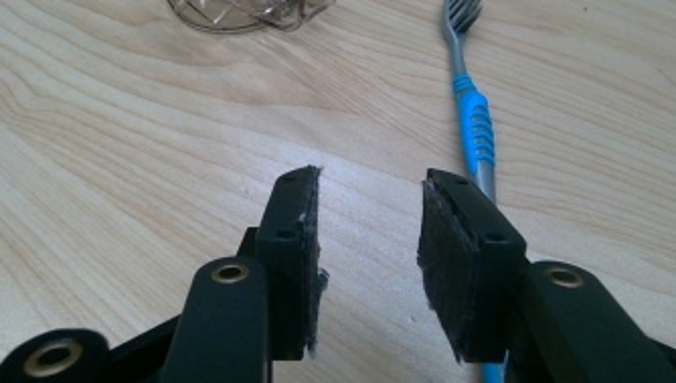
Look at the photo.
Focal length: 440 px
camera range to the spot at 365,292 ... 14.3 cm
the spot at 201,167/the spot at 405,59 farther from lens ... the spot at 405,59
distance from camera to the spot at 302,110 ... 18.3 cm
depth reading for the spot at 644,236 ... 15.4 cm
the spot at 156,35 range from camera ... 20.7 cm
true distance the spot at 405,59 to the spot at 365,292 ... 10.9 cm
